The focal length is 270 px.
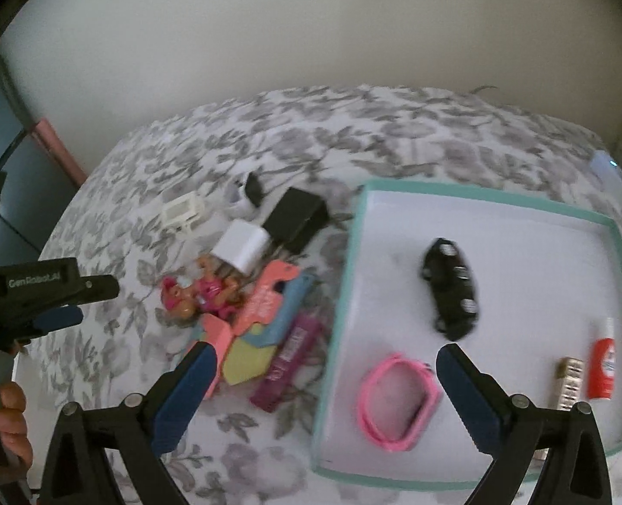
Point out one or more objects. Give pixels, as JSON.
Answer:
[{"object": "tray", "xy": [471, 482]}]

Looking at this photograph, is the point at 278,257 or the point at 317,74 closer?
the point at 278,257

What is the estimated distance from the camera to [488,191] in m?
0.19

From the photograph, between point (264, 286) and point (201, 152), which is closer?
point (264, 286)

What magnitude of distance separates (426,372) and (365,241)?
12.1cm

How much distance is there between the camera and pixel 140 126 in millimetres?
656

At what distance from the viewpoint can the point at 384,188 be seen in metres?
0.23

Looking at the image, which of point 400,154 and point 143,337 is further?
point 400,154

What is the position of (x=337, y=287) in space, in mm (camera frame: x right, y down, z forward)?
(21, 29, 214)

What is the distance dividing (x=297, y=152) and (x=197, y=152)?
0.20 meters

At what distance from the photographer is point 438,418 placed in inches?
5.45

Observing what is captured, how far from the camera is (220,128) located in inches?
17.11

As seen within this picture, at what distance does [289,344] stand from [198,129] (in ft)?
1.56

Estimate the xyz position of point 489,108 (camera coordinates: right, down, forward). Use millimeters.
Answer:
(278, -234, 306)

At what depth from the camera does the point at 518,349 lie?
0.472 feet

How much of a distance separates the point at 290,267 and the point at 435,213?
139 mm

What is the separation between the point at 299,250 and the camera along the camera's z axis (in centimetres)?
23.7

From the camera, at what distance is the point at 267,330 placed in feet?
0.62
